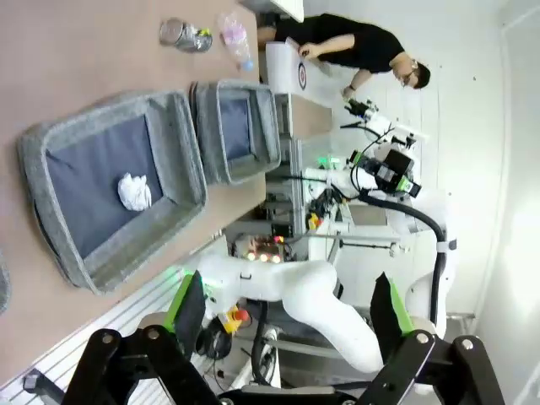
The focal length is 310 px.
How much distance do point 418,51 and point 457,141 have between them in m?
0.762

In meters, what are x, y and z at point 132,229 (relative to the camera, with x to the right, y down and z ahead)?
(-0.249, 0.037, 0.531)

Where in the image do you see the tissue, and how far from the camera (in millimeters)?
(132,192), 503 millimeters

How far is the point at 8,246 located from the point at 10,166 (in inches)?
4.23

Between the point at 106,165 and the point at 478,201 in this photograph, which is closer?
the point at 106,165

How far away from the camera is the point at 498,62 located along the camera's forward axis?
171.9 cm

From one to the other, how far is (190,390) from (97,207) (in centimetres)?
47.8

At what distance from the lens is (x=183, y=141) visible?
570mm

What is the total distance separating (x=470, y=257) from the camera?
2210 mm

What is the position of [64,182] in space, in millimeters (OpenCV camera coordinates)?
(-313, -41, 401)

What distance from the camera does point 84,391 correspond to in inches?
2.62

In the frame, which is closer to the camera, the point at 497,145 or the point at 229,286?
the point at 229,286

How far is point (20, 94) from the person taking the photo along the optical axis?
31.6 cm

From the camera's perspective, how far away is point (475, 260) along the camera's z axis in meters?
2.199

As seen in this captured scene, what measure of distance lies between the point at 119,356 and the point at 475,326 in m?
3.116

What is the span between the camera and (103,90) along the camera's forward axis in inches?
18.35

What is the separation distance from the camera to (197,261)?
0.793m

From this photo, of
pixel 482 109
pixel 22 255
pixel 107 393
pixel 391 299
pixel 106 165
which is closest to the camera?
pixel 107 393
